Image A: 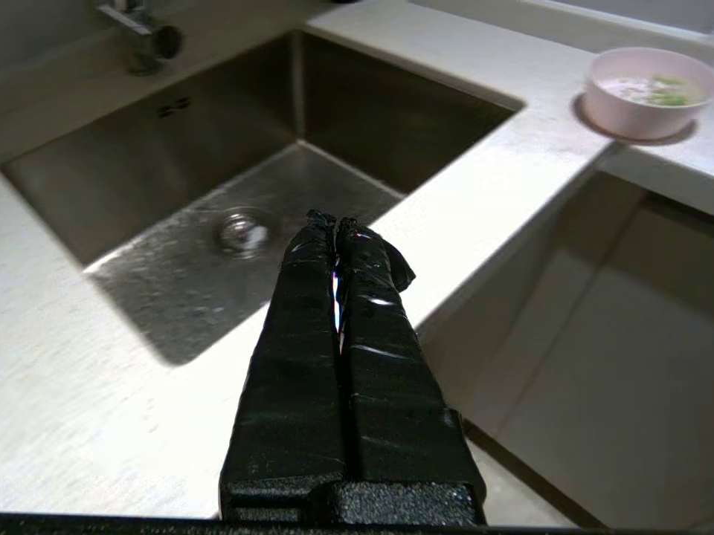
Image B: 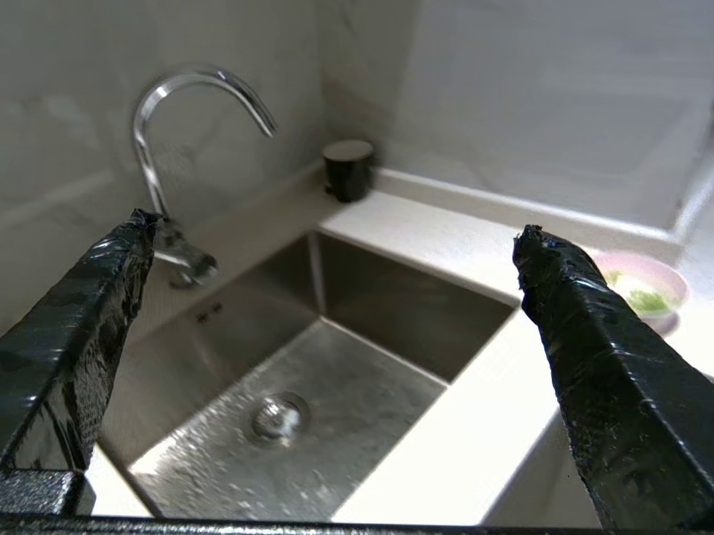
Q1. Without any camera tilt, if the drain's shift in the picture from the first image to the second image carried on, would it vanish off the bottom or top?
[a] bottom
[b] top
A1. [a] bottom

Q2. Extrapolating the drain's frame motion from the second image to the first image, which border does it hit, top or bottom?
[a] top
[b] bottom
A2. [a] top

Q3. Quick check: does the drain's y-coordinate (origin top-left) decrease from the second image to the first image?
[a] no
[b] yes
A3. [b] yes

